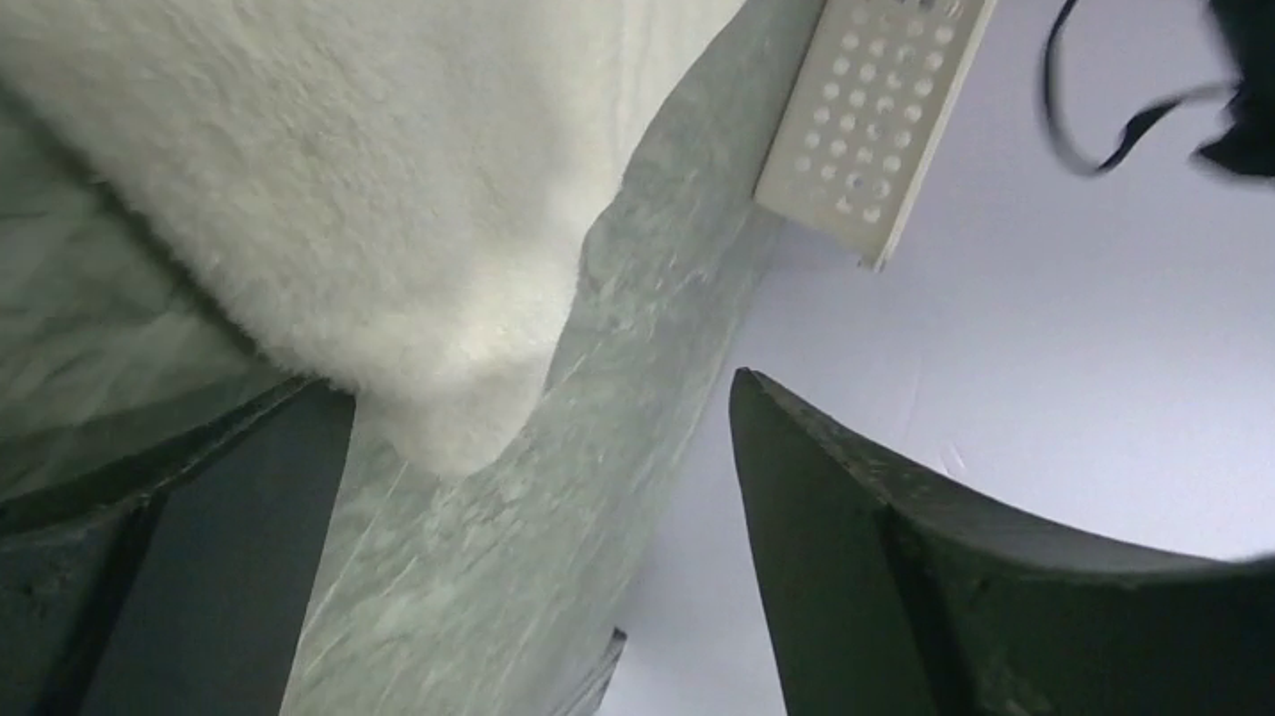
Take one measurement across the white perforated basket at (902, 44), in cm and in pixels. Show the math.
Physical size ≈ 8.6 cm
Edges: (823, 13), (965, 69)
Size in the image = sqrt((965 - 823)^2 + (69 - 13)^2) = 153 px
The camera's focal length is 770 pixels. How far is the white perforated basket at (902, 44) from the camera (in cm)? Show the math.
Distance = focal length * physical size / size in the image = 770 * 8.6 / 153 = 43.3 cm
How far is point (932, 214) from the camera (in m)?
0.633
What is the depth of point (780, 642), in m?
0.115
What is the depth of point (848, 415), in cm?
64.0
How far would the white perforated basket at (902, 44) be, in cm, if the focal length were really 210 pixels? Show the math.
Distance = focal length * physical size / size in the image = 210 * 8.6 / 153 = 11.8 cm
